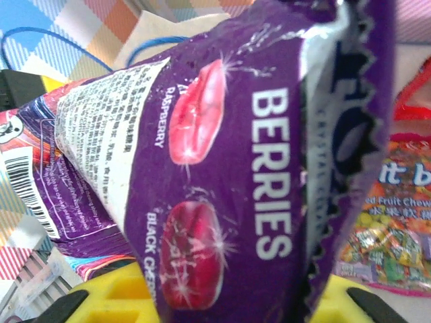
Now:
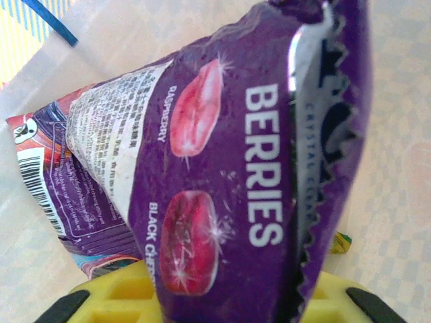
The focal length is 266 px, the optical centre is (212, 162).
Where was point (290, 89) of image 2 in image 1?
moved
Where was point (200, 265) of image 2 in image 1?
moved
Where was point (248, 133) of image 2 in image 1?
moved
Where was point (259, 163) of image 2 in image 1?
moved
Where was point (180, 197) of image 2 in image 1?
moved
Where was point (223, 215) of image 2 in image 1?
moved
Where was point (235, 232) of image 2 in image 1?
moved
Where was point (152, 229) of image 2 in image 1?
moved
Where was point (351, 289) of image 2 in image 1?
on the gripper
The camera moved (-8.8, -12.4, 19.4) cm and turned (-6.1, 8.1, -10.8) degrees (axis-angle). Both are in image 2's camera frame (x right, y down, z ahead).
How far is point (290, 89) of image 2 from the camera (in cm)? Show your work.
In image 1: it moved, so can't triangulate
Depth ≈ 4.0 cm
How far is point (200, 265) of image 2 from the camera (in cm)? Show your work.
In image 1: it moved, so can't triangulate
Depth ≈ 4.6 cm
